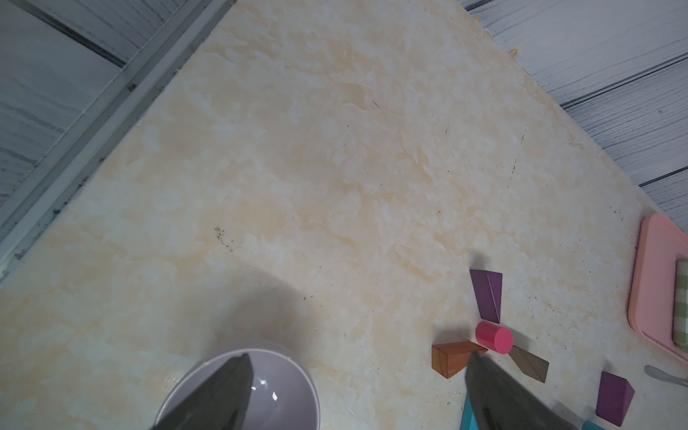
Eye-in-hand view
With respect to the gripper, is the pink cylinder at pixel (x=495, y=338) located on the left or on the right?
right

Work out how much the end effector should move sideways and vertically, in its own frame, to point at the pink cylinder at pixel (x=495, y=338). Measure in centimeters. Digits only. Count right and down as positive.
17.2, 15.3

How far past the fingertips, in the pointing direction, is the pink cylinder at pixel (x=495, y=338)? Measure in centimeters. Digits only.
14.0

